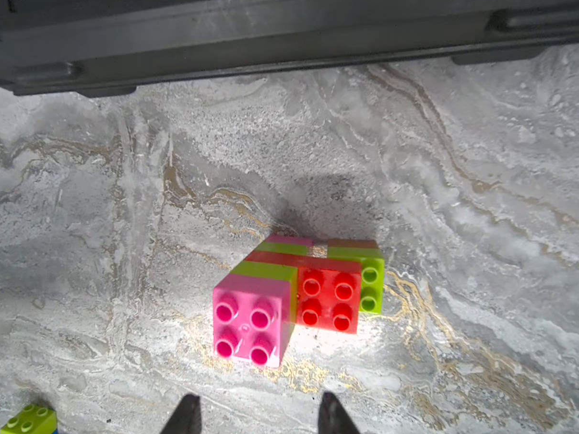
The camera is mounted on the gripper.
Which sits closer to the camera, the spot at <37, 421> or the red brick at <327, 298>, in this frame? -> red brick at <327, 298>
